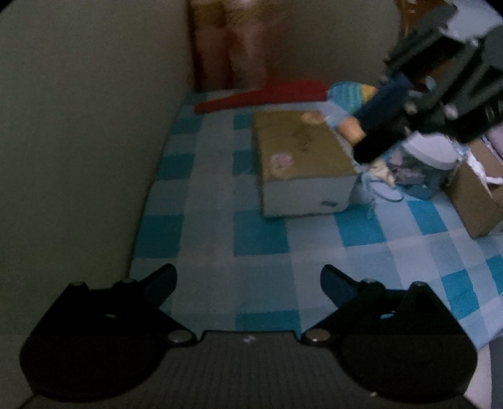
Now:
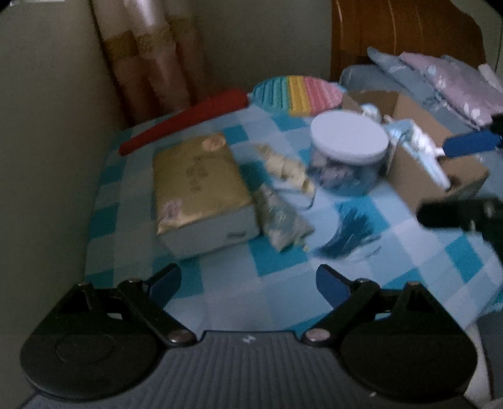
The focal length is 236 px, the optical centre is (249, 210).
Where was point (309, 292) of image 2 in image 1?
[386, 269]
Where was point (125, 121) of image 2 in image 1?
[195, 87]
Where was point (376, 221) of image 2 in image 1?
[438, 222]
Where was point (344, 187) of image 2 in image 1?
[415, 188]
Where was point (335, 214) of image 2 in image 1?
[407, 209]
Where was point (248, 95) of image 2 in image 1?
[326, 91]
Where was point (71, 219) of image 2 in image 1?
[142, 155]
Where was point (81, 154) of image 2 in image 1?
[161, 98]
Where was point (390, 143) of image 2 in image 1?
[457, 159]
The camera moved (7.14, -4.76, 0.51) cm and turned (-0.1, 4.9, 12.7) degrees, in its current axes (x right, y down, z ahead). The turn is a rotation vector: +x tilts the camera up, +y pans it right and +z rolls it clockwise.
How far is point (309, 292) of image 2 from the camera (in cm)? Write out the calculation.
Same point in image 1: (386, 269)
Lens distortion: too large to triangulate
Estimated depth: about 20.6 cm
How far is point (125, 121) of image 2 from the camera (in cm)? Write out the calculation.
Same point in image 1: (195, 87)
Lens distortion: too large to triangulate
Estimated depth: about 53.5 cm
